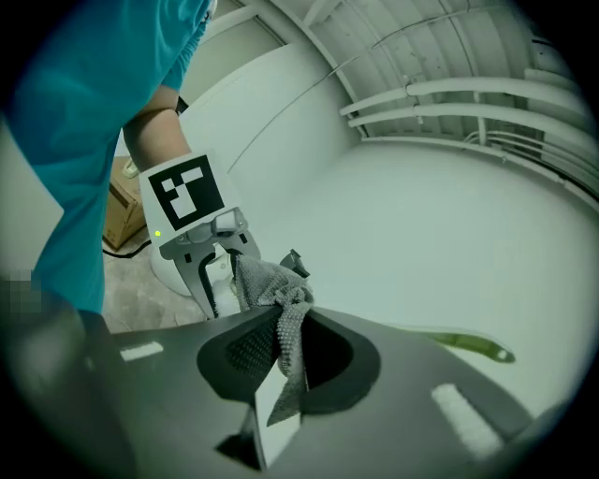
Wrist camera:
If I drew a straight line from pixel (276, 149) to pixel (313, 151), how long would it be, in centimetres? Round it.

Around 44 centimetres.

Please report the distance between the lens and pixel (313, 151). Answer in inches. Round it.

Around 61 inches.

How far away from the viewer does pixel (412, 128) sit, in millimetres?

Around 1082 millimetres.

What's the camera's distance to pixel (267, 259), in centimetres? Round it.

Around 117 centimetres.

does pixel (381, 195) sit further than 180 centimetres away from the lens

No.

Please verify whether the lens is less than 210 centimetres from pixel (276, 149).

Yes.

